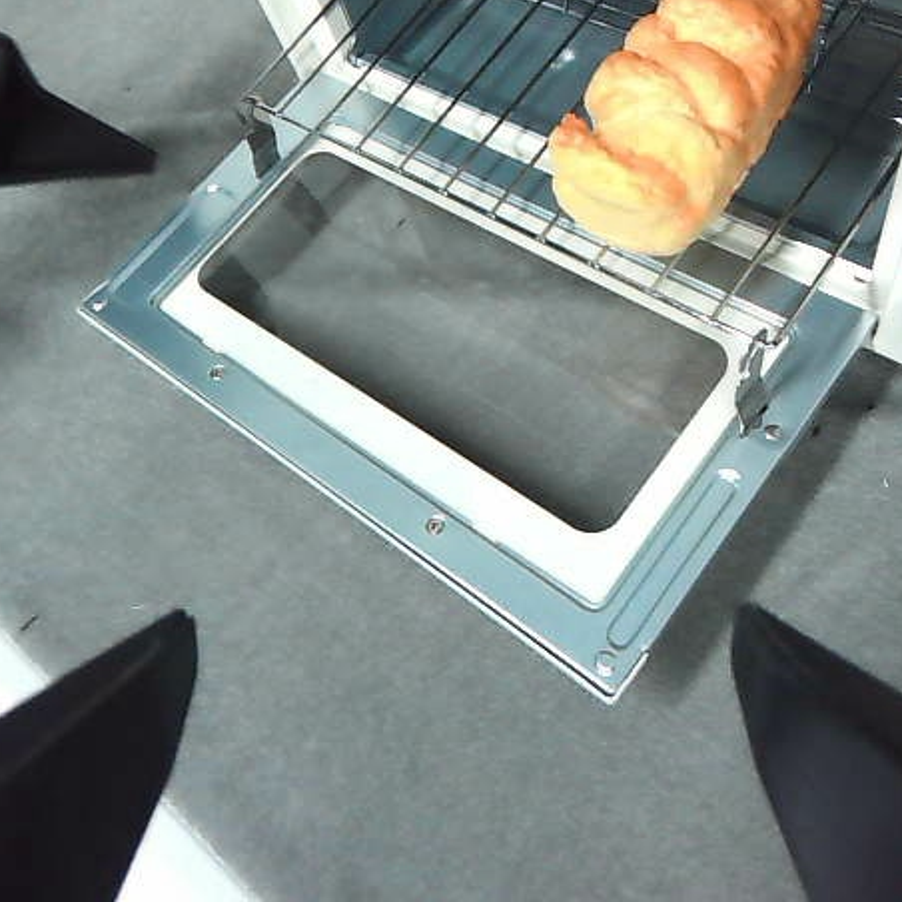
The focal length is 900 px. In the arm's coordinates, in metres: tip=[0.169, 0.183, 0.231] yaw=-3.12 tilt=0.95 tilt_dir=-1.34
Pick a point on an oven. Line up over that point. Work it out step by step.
Oven: at (555, 412)
Spot straight below the gripper: (643, 837)
Offset right in the image ≈ -0.019 m
Offset up in the image ≈ 0.165 m
Image right, in the arm's axes = (cos(yaw), sin(yaw)) = (cos(-3.12), sin(-3.12)) = (-1.000, -0.022)
Image up, in the arm's axes = (-sin(yaw), cos(yaw)) = (0.022, -1.000)
Move = offset right · image right + offset up · image up = -0.019 · (-1.000, -0.022) + 0.165 · (0.022, -1.000) = (0.023, -0.165) m
Target = tip + move = (0.169, 0.183) + (0.023, -0.165) = (0.192, 0.018) m
Length of the move = √(0.023² + (-0.165)²) = 0.167 m
Lined up to begin with (within 0.02 m)? 0.167 ≥ 0.02, so no
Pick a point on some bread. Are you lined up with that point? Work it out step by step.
Bread: at (683, 104)
Spot straight below the gripper: (643, 837)
Offset right in the image ≈ 0.045 m
Offset up in the image ≈ 0.190 m
Image right, in the arm's axes = (cos(yaw), sin(yaw)) = (cos(-3.12), sin(-3.12)) = (-1.000, -0.022)
Image up, in the arm's axes = (-sin(yaw), cos(yaw)) = (0.022, -1.000)
Move = offset right · image right + offset up · image up = 0.045 · (-1.000, -0.022) + 0.190 · (0.022, -1.000) = (-0.041, -0.191) m
Target = tip + move = (0.169, 0.183) + (-0.041, -0.191) = (0.128, -0.008) m
Length of the move = √((-0.041)² + (-0.191)²) = 0.195 m
Lined up (within 0.02 m)? 0.195 ≥ 0.02, so no
